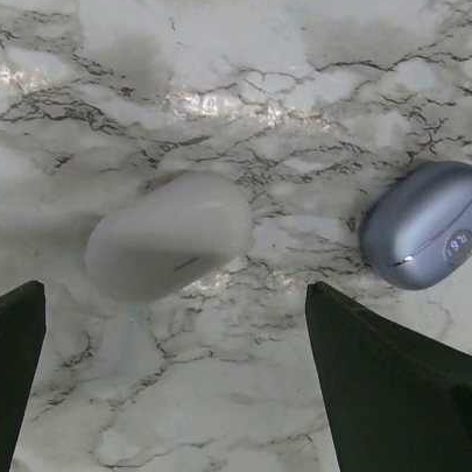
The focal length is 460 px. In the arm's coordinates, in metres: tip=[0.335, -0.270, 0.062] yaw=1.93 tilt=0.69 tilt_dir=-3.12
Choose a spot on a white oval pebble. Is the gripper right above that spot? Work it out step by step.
White oval pebble: at (169, 236)
Where the gripper would land: (162, 271)
Gap right in the picture ~ 0.004 m
Gap up in the picture ~ 0.013 m
Picture right, in the arm's axes = (cos(yaw), sin(yaw)) = (cos(1.93), sin(1.93)) = (-0.352, 0.936)
Picture up, in the arm's axes = (-sin(yaw), cos(yaw)) = (-0.936, -0.352)
Move = gap right * picture right + gap up * picture up = 0.004 * (-0.352, 0.936) + 0.013 * (-0.936, -0.352) = (-0.014, -0.001) m
New position = tip + move = (0.335, -0.270) + (-0.014, -0.001) = (0.321, -0.271) m
Length of the move = sqrt((-0.014)**2 + (-0.001)**2) = 0.014 m
Lined up (within 0.02 m)? 0.014 < 0.02, so yes
